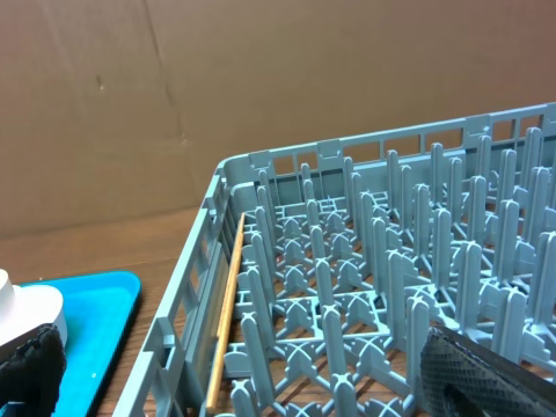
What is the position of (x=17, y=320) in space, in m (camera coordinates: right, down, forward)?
(-0.242, 0.105, 0.327)

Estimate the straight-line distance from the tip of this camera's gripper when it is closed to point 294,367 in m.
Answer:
0.23

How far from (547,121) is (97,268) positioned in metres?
0.61

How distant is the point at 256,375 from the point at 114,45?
1.588 ft

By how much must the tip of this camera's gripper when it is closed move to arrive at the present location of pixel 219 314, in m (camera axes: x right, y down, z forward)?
(-0.045, 0.064, 0.252)

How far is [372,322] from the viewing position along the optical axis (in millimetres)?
334

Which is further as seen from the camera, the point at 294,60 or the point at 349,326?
the point at 294,60

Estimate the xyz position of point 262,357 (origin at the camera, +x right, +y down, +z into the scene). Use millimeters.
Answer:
(-11, 105, 265)

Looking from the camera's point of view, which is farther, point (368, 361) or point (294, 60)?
point (294, 60)

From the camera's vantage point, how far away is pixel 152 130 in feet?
1.88

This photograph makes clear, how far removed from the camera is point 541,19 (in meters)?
0.53

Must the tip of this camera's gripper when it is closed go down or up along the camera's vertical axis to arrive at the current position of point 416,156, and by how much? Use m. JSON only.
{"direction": "up", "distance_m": 0.102}

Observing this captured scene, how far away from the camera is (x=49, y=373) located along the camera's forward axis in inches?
3.30

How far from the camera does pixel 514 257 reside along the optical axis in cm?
36.0

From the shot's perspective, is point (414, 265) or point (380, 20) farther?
point (380, 20)

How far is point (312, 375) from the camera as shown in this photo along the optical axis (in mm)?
296

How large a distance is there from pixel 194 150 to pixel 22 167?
0.30 m

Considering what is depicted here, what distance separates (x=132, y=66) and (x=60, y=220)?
313 mm

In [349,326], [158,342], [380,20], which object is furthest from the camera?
[380,20]

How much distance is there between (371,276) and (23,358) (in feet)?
1.20

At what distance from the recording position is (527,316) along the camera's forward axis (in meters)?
0.31

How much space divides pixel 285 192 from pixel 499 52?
35.2 cm

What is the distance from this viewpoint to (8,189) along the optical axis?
2.005 ft

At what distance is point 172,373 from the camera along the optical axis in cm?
23.0

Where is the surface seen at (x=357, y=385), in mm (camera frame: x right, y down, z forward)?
(59, 134, 291)

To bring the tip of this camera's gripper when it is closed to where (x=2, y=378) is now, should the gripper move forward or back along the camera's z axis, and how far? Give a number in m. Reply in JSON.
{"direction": "back", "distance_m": 0.027}

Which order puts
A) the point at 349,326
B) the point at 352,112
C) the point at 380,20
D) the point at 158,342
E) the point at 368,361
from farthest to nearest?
the point at 352,112 > the point at 380,20 > the point at 349,326 > the point at 368,361 > the point at 158,342
